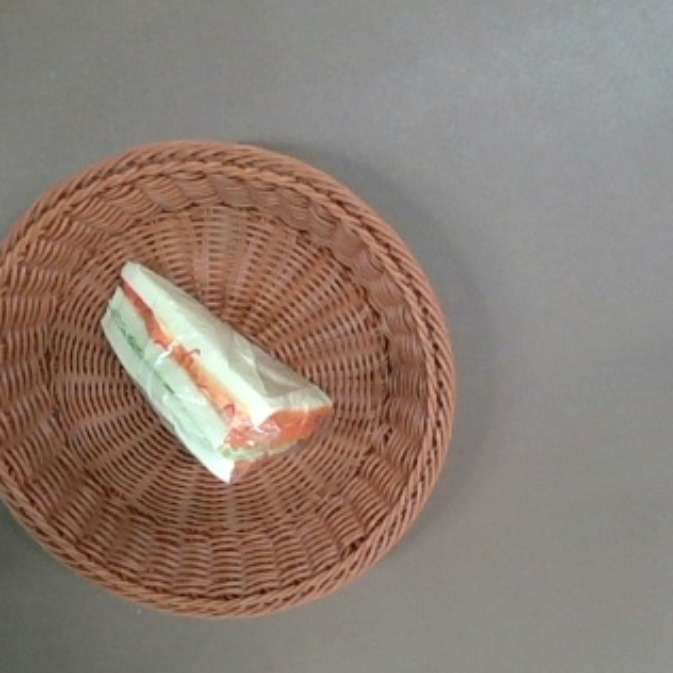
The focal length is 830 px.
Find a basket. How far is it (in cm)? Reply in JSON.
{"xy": [58, 469], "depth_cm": 53.5}
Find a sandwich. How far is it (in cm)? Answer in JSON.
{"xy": [209, 371], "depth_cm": 43.8}
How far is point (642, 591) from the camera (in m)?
0.581
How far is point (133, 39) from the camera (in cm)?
49.1
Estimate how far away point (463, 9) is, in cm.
48.5
